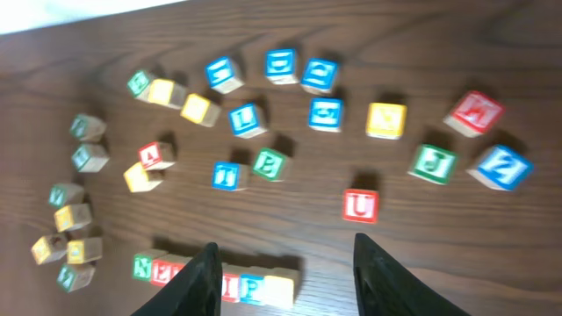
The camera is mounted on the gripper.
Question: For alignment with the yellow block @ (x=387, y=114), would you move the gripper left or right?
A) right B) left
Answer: A) right

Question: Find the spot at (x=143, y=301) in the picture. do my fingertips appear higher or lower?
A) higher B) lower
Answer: A) higher

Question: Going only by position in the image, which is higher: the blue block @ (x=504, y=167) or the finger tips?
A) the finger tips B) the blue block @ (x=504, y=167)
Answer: B) the blue block @ (x=504, y=167)

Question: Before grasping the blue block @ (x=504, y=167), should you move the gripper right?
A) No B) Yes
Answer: B) Yes

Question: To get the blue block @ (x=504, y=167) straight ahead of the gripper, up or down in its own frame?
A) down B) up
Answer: A) down

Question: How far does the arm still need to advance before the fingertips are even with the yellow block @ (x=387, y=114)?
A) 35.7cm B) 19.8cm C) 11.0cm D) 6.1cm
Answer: B) 19.8cm

